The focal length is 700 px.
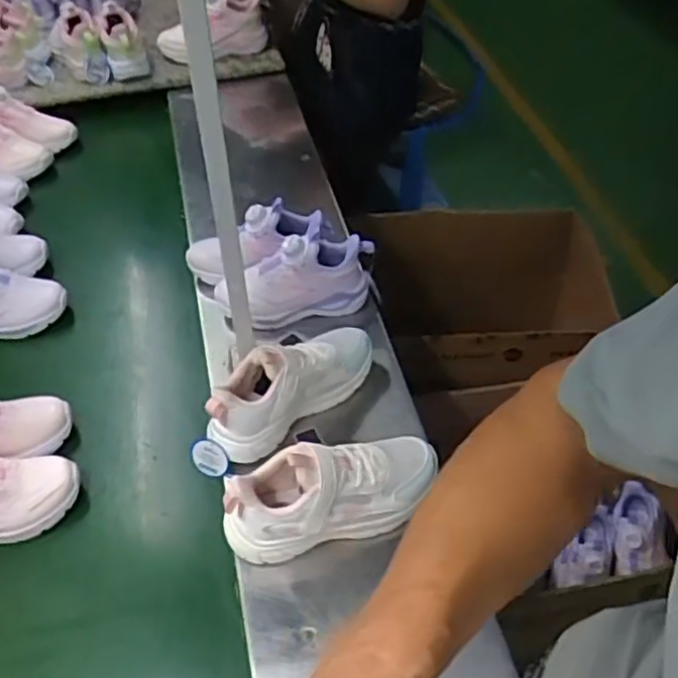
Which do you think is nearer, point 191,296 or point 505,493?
point 505,493

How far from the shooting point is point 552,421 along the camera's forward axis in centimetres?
38.4

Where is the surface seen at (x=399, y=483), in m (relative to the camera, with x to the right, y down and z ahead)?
(0.062, 0.150, 0.723)

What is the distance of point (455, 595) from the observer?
32.0 centimetres

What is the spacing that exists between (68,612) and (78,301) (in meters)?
0.484

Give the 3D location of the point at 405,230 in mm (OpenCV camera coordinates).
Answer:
(150, -245, 1622)

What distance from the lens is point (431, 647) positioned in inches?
11.77

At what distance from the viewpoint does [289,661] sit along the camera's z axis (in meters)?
0.660

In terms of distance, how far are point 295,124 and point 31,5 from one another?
0.685 m

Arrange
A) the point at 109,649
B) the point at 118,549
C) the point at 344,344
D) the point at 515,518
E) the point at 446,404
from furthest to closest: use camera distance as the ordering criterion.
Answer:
the point at 446,404, the point at 344,344, the point at 118,549, the point at 109,649, the point at 515,518

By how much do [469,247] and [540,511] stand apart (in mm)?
1410

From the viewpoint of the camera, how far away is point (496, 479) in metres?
0.366

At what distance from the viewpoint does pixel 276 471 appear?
717mm

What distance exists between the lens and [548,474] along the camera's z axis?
1.201 ft

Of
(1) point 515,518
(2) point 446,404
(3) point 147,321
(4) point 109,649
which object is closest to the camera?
(1) point 515,518

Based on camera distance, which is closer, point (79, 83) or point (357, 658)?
point (357, 658)

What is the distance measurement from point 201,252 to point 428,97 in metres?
1.094

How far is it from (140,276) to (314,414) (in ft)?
1.257

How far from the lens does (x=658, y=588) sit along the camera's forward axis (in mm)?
1001

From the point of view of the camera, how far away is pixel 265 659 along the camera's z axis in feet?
2.194

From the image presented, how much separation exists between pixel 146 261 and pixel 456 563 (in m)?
0.865

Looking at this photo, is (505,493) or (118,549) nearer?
(505,493)

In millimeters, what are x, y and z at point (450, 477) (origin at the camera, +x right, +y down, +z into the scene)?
(60, 74, 376)
